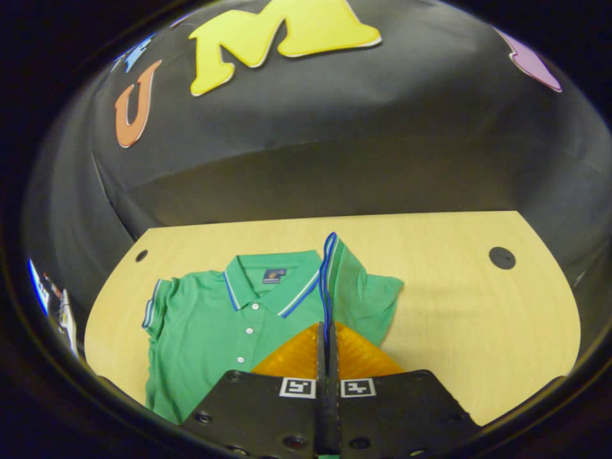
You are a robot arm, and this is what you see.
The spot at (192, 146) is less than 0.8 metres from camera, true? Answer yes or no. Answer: Yes
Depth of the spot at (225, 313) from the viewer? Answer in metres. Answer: That's 0.25 metres.
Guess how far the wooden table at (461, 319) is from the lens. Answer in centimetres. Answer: Approximately 17 centimetres.
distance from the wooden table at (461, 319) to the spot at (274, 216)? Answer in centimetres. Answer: About 40 centimetres, straight-line.
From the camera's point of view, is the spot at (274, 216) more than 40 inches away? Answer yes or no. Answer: No
